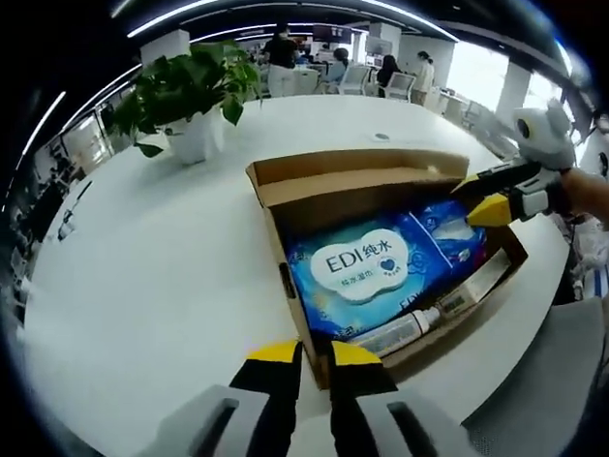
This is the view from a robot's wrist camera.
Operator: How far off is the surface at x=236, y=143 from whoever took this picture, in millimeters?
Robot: 483
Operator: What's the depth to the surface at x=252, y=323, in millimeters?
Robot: 197
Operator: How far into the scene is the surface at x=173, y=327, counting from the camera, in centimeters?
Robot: 18.8
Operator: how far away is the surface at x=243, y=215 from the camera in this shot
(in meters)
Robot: 0.303
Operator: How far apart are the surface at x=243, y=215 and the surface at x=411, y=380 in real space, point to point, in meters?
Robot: 0.312
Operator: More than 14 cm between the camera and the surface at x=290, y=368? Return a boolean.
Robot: False
